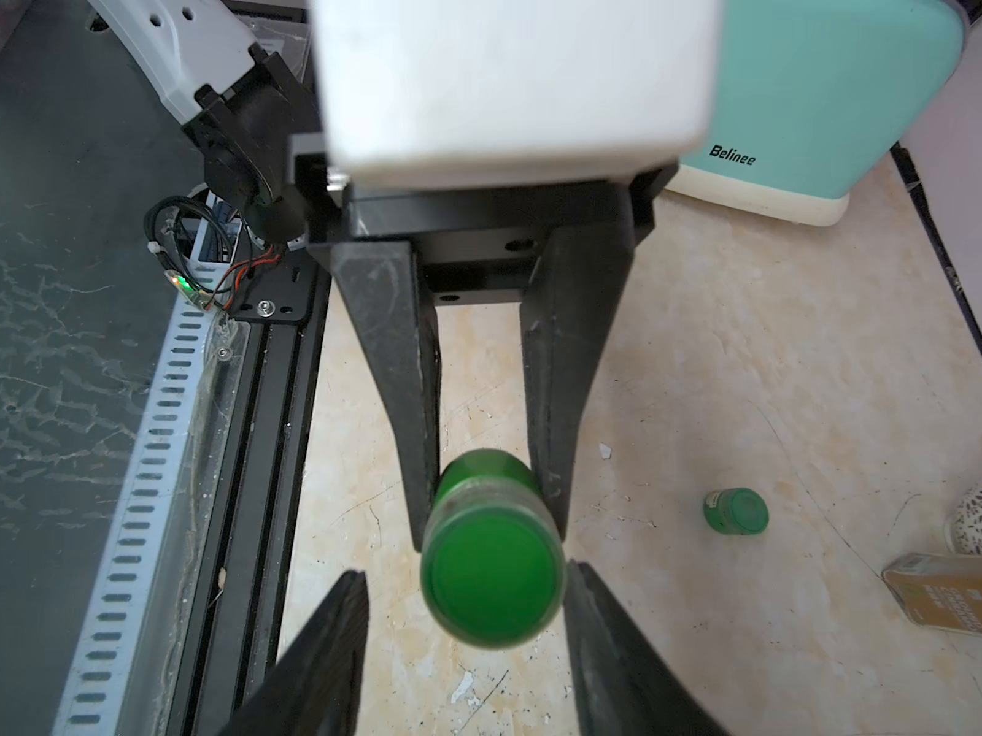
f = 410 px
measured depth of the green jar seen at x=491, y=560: 4 in
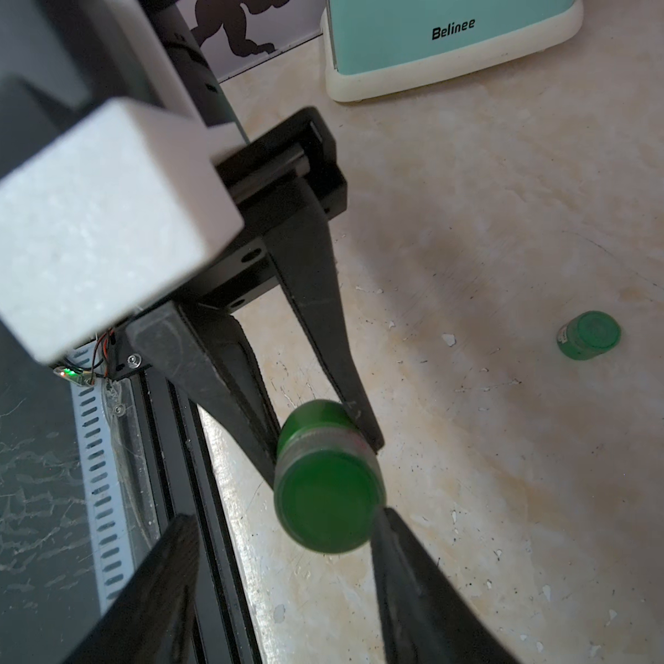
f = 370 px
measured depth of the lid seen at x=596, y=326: 12 in
